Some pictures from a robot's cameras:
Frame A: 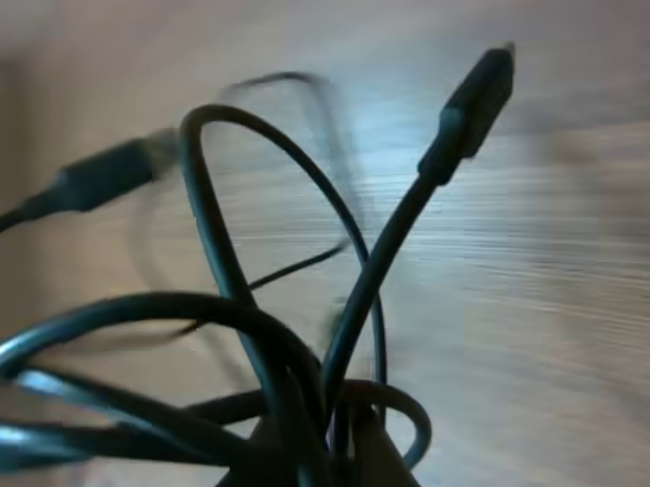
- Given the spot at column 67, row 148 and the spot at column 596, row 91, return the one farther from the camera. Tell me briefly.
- I think the spot at column 67, row 148.
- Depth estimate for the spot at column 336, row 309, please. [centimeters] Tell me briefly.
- It's about 26.3cm away.
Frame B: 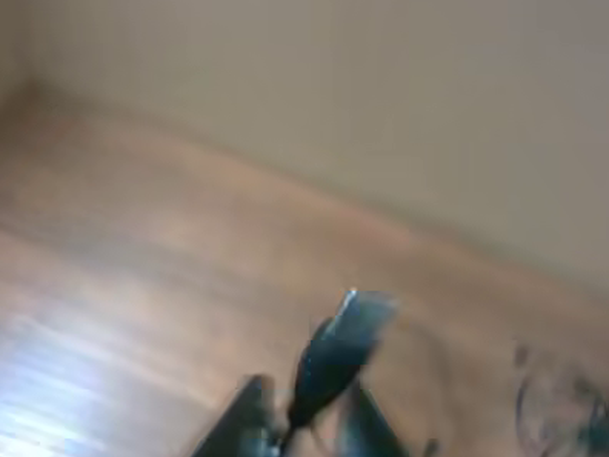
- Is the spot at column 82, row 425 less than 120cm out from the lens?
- Yes
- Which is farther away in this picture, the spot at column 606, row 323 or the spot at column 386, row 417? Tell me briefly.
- It's the spot at column 606, row 323.
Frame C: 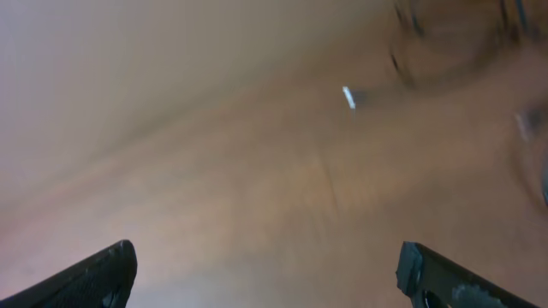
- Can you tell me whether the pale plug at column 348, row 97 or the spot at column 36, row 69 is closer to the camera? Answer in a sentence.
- The pale plug at column 348, row 97 is nearer the lens.
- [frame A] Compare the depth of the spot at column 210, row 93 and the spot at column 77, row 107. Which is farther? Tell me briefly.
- The spot at column 77, row 107, I'd say.
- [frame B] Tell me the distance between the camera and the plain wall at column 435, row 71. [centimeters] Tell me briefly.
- Its depth is about 61.0cm.
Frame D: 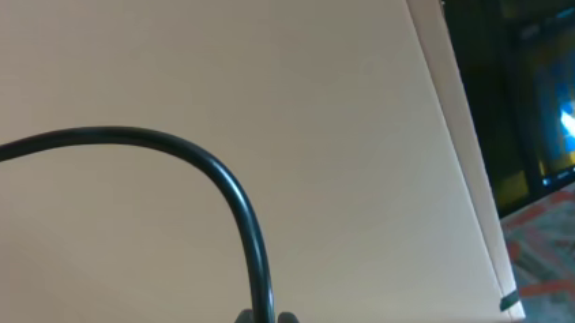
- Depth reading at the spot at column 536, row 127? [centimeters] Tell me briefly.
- Its depth is about 228.6cm.
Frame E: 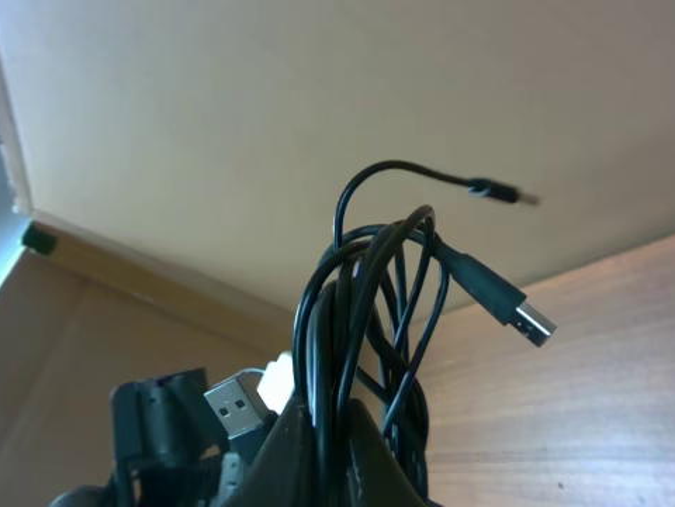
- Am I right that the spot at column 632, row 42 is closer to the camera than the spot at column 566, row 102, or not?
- Yes
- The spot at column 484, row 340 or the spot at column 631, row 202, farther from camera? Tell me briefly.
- The spot at column 484, row 340 is deeper.
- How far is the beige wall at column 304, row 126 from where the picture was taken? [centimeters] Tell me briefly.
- That's 51.8cm.
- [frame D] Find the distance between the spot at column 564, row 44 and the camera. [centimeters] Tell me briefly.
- Its depth is about 204.1cm.
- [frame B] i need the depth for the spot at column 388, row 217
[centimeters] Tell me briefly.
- I'd say 81.1cm.
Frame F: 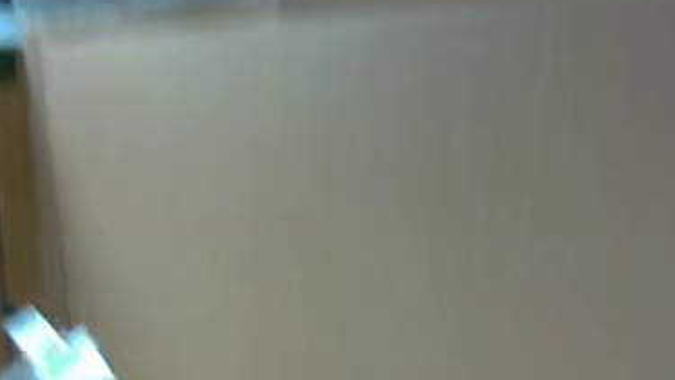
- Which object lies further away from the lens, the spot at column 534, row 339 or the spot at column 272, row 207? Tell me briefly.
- That's the spot at column 272, row 207.
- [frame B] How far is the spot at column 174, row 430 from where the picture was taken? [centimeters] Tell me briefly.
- About 55.6cm.
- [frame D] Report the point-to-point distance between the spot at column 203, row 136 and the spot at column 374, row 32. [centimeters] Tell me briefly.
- I'd say 22.8cm.
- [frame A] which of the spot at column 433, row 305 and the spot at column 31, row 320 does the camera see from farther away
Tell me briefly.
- The farther one is the spot at column 31, row 320.
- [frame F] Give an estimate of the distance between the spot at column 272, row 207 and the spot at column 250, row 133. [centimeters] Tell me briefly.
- Roughly 9.6cm.
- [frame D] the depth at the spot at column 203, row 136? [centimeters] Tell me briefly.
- It's about 52.5cm away.
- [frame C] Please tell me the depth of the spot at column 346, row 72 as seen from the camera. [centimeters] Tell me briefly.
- 45.1cm or so.
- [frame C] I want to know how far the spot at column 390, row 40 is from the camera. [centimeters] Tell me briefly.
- That's 46.2cm.
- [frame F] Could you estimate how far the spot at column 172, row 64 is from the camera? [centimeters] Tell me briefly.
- Roughly 77.6cm from the viewpoint.
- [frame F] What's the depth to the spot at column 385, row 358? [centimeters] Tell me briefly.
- It's about 65.9cm away.
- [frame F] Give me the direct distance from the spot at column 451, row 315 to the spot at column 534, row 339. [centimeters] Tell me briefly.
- 8.0cm or so.
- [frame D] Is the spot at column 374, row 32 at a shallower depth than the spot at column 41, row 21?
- No
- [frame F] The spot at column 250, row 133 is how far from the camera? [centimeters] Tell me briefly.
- 72.2cm.
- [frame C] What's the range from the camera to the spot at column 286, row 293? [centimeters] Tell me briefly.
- That's 22.6cm.
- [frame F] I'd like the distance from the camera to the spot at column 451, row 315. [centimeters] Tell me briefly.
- That's 61.3cm.
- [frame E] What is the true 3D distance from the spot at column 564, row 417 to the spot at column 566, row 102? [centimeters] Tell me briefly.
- Straight line: 34.6cm.
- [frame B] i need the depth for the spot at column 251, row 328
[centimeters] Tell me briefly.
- That's 64.8cm.
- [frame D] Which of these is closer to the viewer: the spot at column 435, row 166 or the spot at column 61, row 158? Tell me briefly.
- The spot at column 61, row 158 is closer.
